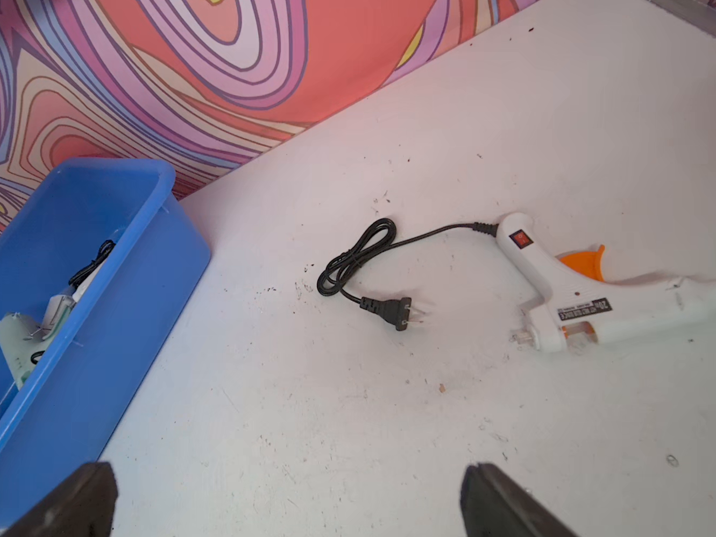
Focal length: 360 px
The white glue gun near (623, 303) appears at a camera distance of 277 millimeters.
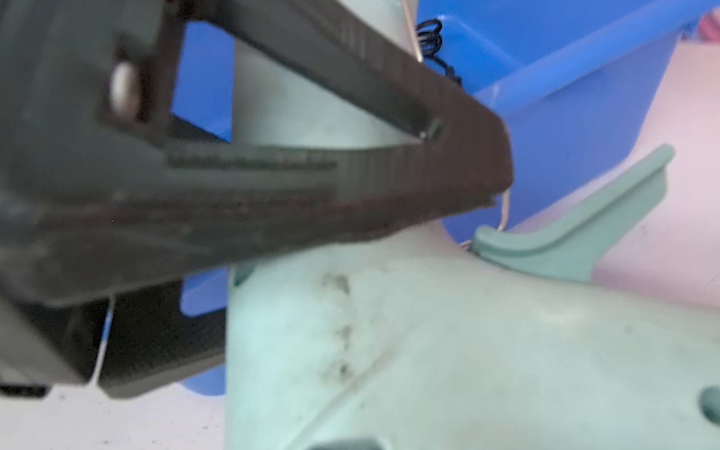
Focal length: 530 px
The mint-green hot melt glue gun near (475, 364) appears at a camera distance of 80 millimeters.
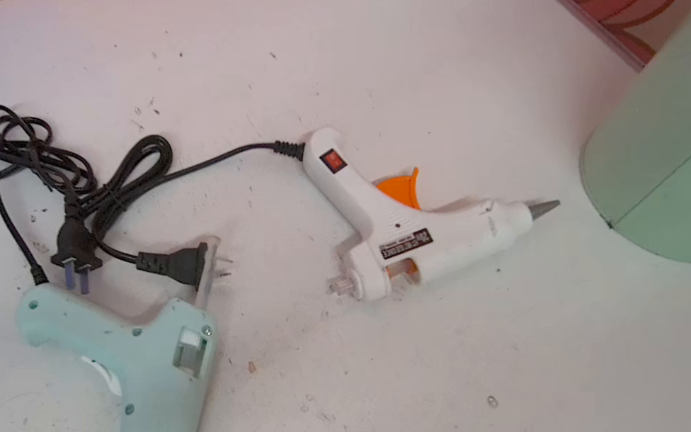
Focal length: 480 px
The mint glue gun near (153, 387) appears at a camera distance of 224 millimeters.
